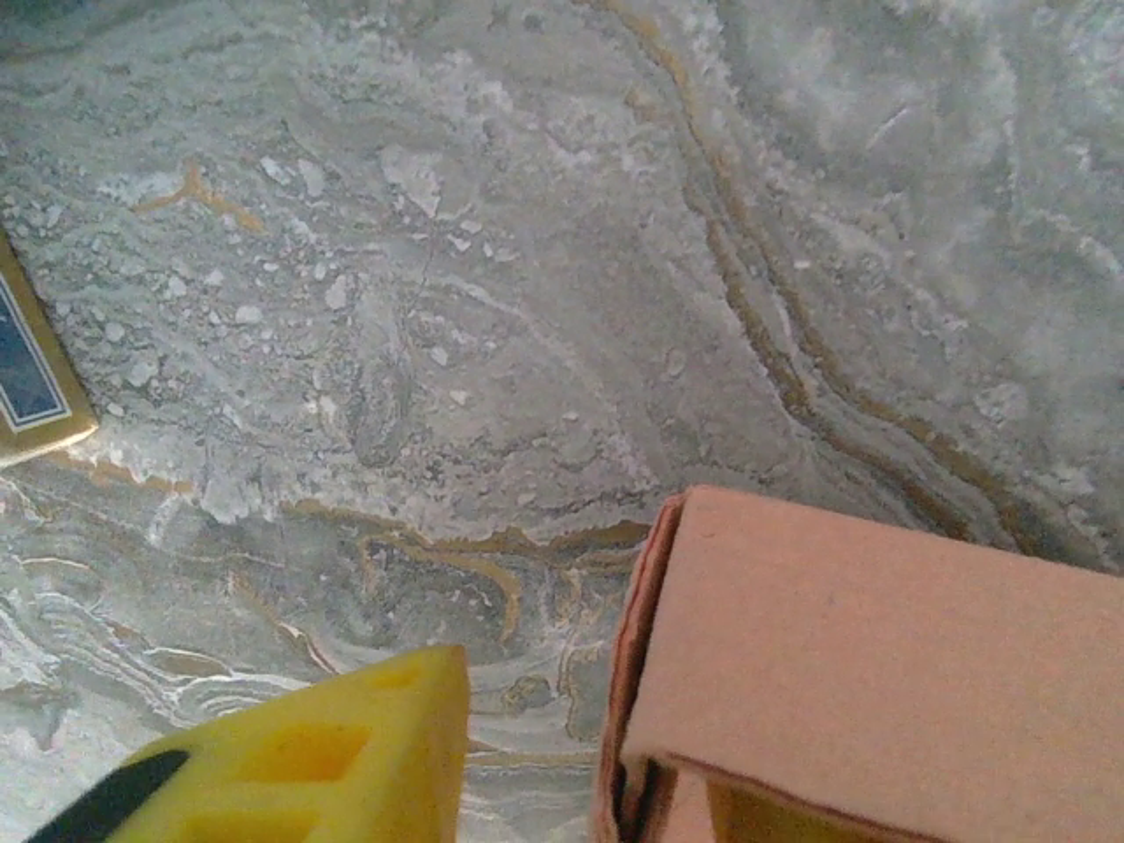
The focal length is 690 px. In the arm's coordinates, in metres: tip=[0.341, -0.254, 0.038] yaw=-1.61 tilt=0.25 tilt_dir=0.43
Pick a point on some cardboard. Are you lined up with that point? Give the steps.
Cardboard: pixel (833, 677)
Going straight down, the gripper lands at: (595, 608)
Gap right in the picture ≈ 0.026 m
Gap up in the picture ≈ 0.017 m (as if seen from straight overhead; perspective puts the point's pixel below the landing spot)
Picture right, in the arm's axes = (cos(yaw), sin(yaw)) = (cos(-1.61), sin(-1.61)) = (-0.039, -0.999)
Picture up, in the arm's axes = (-sin(yaw), cos(yaw)) = (0.999, -0.039)
Move = gap right * picture right + gap up * picture up = 0.026 * (-0.039, -0.999) + 0.017 * (0.999, -0.039) = (0.016, -0.027) m
Target = tip + move = (0.341, -0.254) + (0.016, -0.027) = (0.357, -0.281) m
Distance to move = sqrt(0.016^2 + (-0.027)^2) = 0.031 m
Lined up (within 0.02 m)? 0.031 >= 0.02, so no
